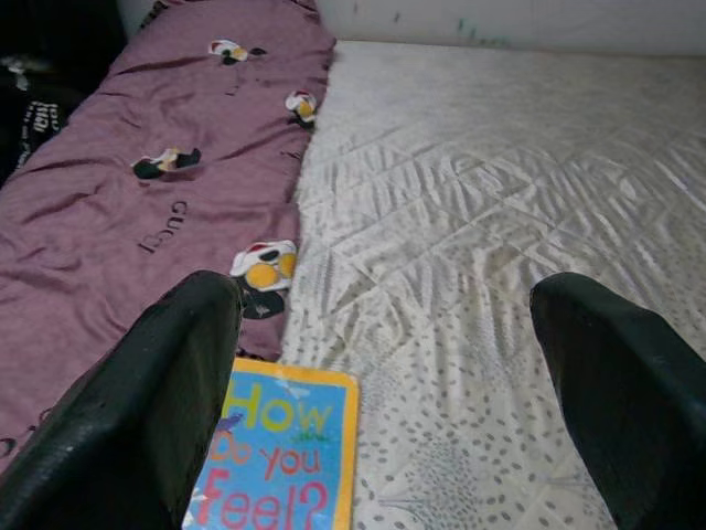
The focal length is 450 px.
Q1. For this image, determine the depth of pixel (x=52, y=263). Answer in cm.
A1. About 53.7cm.

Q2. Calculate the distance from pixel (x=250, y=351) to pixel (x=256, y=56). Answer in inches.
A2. About 32.0in.

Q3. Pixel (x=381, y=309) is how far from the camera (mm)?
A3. About 536mm.

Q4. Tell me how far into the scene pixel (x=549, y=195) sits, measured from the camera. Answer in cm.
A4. About 73.0cm.

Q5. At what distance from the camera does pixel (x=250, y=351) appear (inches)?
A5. About 18.2in.

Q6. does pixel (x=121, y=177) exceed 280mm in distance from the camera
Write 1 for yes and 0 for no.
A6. 1

